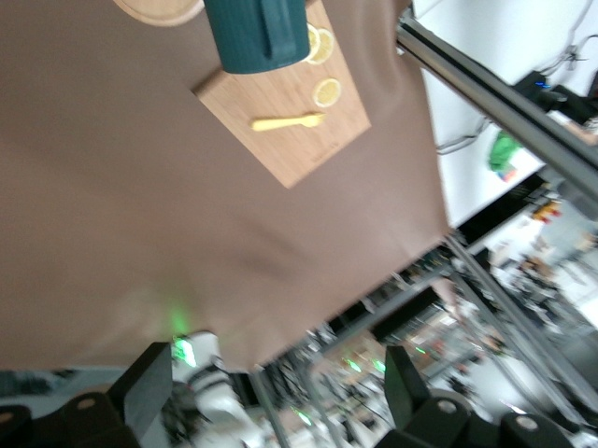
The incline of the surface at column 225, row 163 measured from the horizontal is 0 degrees.
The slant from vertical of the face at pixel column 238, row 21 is 42 degrees.
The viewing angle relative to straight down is 58 degrees.
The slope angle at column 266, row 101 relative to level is 0 degrees.
